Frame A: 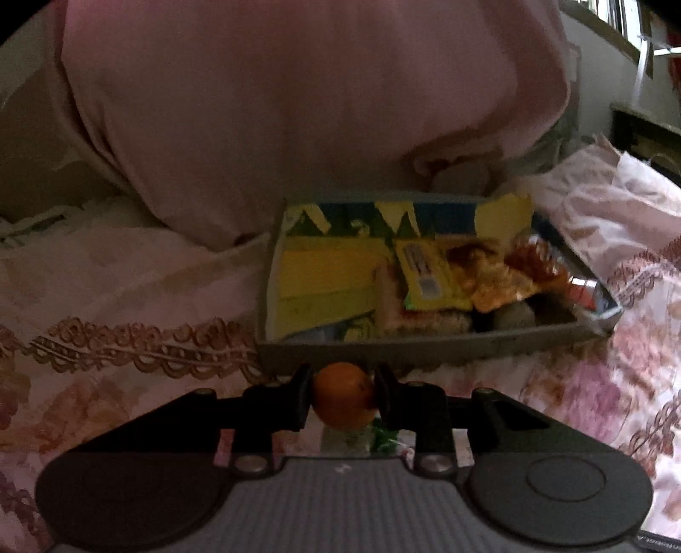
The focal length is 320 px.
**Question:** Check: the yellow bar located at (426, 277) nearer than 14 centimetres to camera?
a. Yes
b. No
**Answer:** b. No

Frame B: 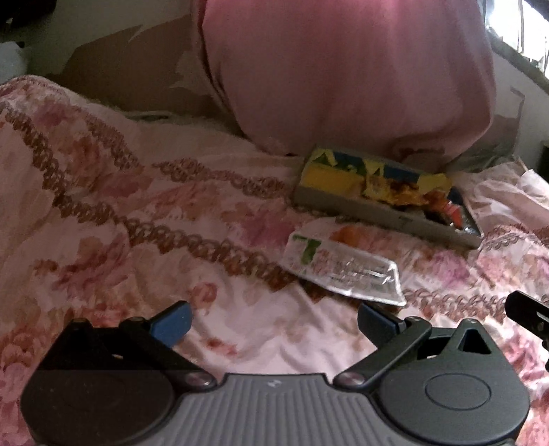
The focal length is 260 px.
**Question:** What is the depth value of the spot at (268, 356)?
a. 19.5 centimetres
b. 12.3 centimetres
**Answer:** a. 19.5 centimetres

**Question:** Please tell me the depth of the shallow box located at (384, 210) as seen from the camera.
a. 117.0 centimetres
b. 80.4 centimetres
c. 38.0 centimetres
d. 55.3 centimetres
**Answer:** c. 38.0 centimetres

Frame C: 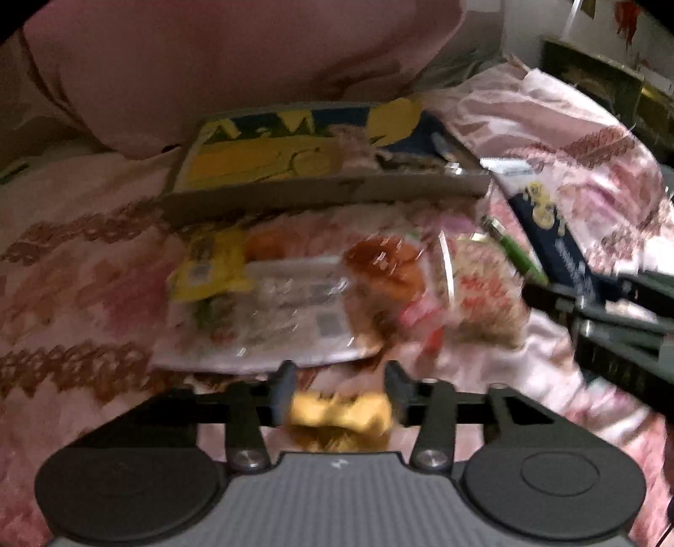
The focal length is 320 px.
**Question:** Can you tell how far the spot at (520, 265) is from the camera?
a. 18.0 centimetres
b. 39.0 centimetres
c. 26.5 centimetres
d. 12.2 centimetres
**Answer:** c. 26.5 centimetres

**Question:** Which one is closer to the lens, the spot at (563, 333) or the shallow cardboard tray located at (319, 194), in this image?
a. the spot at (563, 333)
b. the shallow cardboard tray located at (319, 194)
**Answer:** a. the spot at (563, 333)

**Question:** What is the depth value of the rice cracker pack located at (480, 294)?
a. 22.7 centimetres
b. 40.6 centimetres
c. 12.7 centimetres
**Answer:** a. 22.7 centimetres

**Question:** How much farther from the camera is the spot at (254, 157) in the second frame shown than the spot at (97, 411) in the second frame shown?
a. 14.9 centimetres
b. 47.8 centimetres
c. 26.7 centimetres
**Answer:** b. 47.8 centimetres

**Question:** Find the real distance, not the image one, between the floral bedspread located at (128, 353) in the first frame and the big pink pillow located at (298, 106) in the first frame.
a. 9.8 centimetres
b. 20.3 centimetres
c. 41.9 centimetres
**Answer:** c. 41.9 centimetres

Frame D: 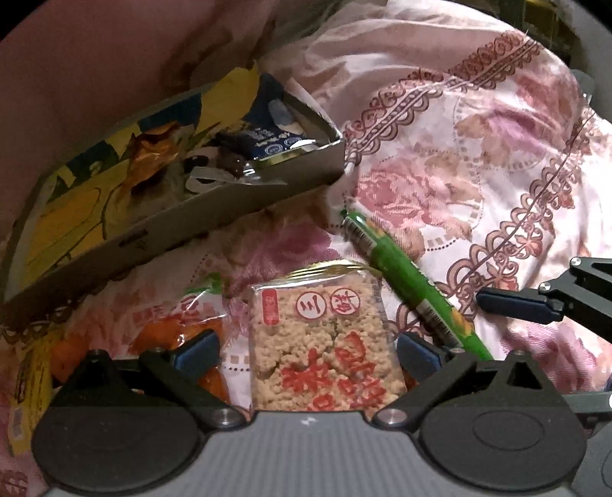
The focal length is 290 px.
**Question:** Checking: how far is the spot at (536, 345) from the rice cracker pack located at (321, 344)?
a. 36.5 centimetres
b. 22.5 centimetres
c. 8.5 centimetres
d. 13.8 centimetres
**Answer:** d. 13.8 centimetres

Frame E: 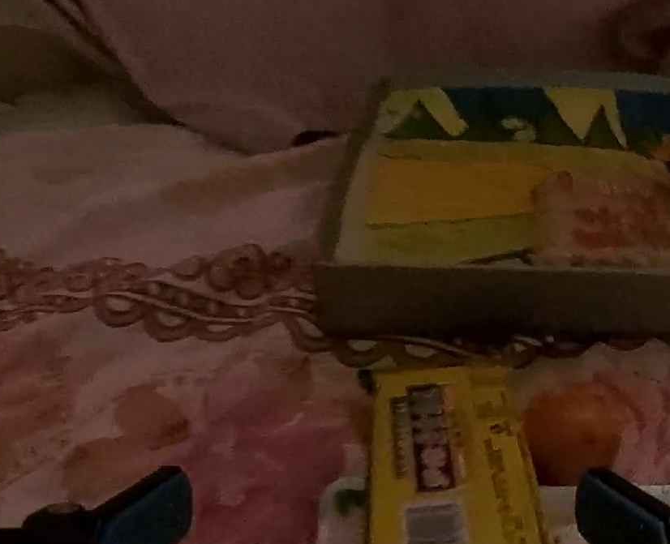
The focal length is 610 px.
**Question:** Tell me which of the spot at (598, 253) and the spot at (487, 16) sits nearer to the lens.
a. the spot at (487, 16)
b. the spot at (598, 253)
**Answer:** b. the spot at (598, 253)

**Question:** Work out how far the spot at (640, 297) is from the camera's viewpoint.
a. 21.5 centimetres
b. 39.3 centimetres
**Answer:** a. 21.5 centimetres

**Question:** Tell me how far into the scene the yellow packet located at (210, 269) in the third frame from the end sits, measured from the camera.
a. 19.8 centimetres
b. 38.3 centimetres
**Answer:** a. 19.8 centimetres

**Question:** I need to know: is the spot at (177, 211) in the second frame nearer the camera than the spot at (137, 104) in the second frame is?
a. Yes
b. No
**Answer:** a. Yes

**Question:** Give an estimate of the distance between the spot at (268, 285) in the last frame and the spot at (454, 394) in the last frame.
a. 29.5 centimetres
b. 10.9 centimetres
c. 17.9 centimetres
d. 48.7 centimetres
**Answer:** b. 10.9 centimetres

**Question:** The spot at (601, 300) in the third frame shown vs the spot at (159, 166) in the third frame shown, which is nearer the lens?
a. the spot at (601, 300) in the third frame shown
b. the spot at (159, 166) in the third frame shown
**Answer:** a. the spot at (601, 300) in the third frame shown

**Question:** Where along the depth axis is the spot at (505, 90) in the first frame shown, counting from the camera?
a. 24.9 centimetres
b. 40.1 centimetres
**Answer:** b. 40.1 centimetres

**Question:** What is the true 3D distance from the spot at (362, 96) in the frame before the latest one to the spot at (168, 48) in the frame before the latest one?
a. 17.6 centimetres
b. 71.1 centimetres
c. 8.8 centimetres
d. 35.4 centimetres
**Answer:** d. 35.4 centimetres

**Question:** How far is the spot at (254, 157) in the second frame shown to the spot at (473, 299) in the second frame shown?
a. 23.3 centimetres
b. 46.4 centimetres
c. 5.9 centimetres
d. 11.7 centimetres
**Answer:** b. 46.4 centimetres

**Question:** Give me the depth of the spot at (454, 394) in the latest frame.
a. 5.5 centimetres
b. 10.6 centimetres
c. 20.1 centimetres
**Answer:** c. 20.1 centimetres

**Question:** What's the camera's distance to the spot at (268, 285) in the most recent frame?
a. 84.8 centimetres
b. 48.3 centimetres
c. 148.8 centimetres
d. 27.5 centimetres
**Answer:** d. 27.5 centimetres

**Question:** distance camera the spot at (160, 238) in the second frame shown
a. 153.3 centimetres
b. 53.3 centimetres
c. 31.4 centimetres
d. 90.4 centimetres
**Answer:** c. 31.4 centimetres

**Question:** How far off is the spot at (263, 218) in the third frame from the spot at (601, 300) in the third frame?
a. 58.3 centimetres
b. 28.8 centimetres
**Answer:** b. 28.8 centimetres

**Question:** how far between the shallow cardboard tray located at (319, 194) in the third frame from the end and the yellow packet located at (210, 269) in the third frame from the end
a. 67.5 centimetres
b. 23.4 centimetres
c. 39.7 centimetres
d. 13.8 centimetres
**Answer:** d. 13.8 centimetres

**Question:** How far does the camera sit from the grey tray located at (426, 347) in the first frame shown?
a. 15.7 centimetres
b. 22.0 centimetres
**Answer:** b. 22.0 centimetres

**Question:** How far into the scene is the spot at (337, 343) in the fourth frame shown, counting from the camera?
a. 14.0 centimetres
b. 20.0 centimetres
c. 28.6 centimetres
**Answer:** a. 14.0 centimetres

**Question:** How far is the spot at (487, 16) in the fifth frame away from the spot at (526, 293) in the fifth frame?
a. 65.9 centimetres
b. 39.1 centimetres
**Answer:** b. 39.1 centimetres

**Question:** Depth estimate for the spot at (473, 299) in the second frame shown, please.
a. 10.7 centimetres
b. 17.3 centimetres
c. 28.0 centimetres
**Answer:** c. 28.0 centimetres

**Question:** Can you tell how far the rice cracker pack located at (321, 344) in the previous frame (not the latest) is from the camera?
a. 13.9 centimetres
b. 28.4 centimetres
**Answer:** a. 13.9 centimetres

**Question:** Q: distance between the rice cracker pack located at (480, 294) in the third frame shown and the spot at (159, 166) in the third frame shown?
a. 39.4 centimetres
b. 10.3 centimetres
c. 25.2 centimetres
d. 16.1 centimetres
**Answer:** a. 39.4 centimetres

